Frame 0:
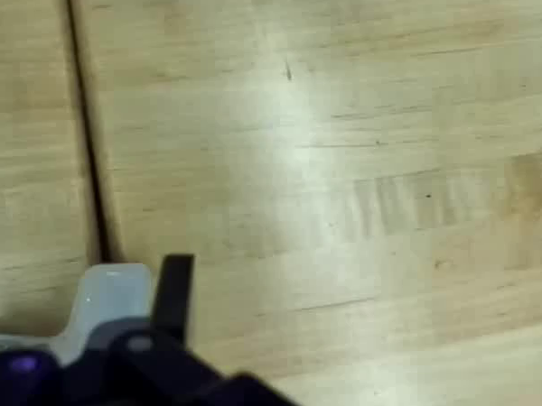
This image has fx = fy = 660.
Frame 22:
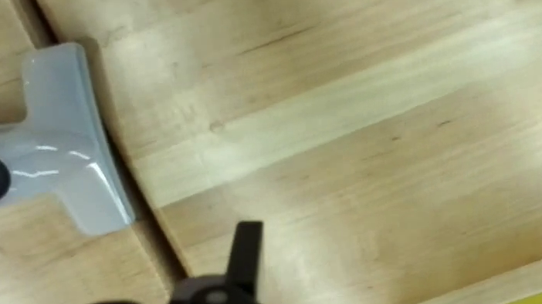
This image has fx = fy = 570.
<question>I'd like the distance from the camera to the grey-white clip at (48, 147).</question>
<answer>0.248 meters</answer>
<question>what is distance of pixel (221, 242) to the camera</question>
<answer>0.286 meters</answer>
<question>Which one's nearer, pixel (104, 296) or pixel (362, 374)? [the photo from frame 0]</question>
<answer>pixel (104, 296)</answer>
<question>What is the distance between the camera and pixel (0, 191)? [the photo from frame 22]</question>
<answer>0.239 meters</answer>
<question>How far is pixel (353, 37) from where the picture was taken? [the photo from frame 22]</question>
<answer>0.259 meters</answer>
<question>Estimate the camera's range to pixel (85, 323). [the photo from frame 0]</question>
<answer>0.242 meters</answer>
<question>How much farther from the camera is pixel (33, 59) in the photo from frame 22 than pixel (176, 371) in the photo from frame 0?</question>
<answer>0.144 meters</answer>
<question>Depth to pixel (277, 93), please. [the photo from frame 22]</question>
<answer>0.266 meters</answer>
